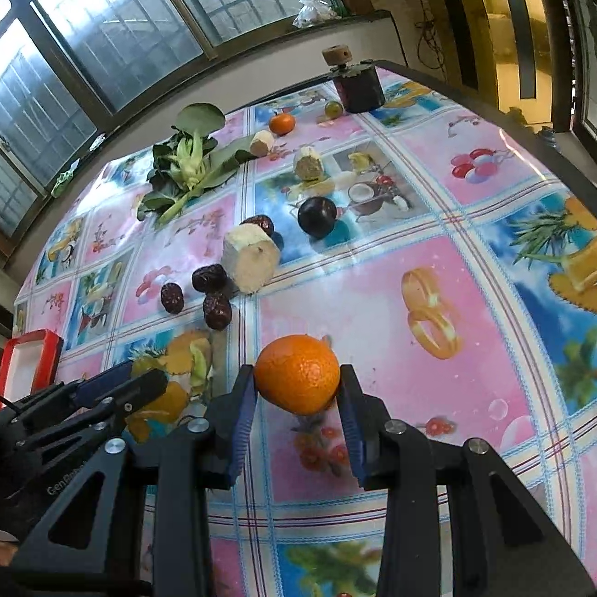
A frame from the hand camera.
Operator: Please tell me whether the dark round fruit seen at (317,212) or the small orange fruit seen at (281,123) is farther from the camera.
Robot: The small orange fruit is the more distant one.
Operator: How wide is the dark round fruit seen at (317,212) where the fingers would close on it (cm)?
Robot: 2.4 cm or so.
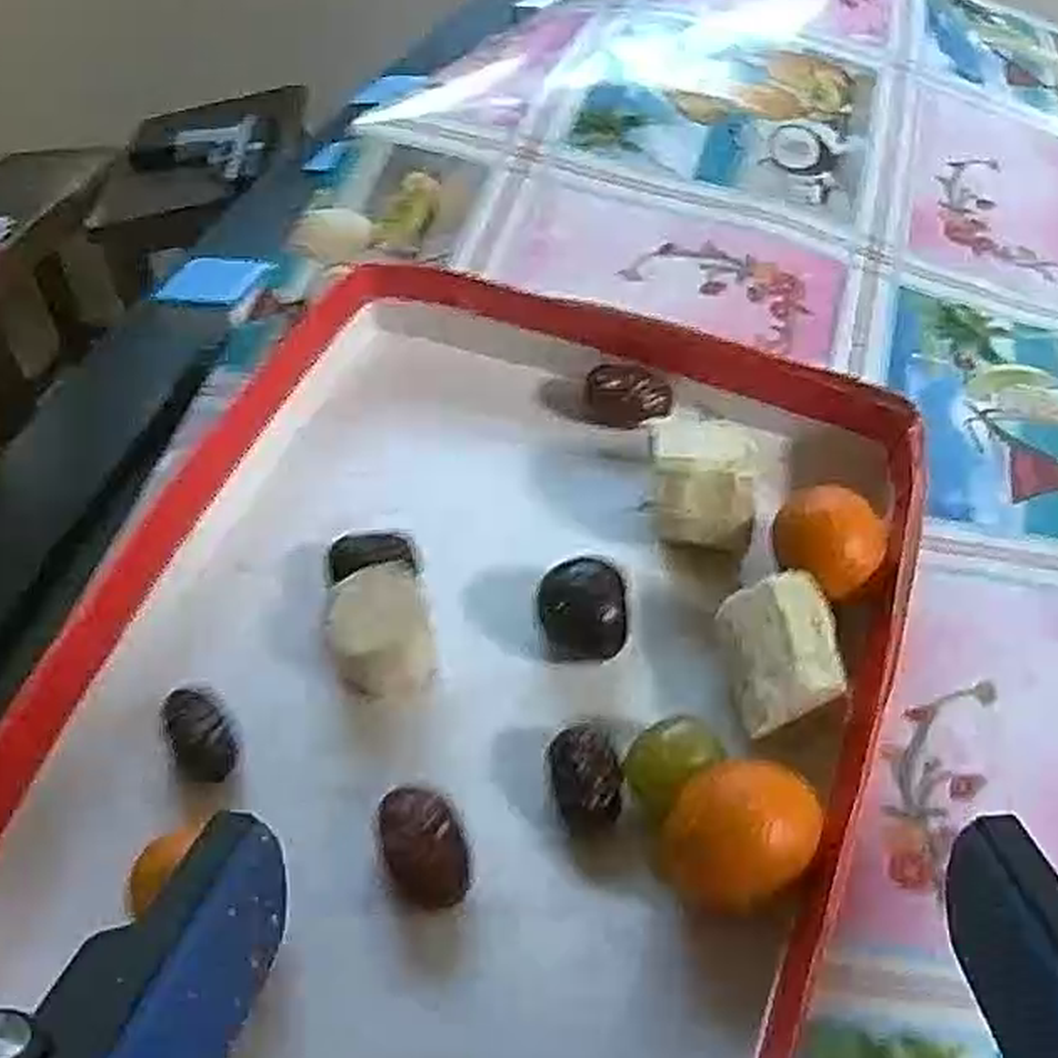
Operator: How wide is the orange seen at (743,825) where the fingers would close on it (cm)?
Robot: 3.1 cm or so.
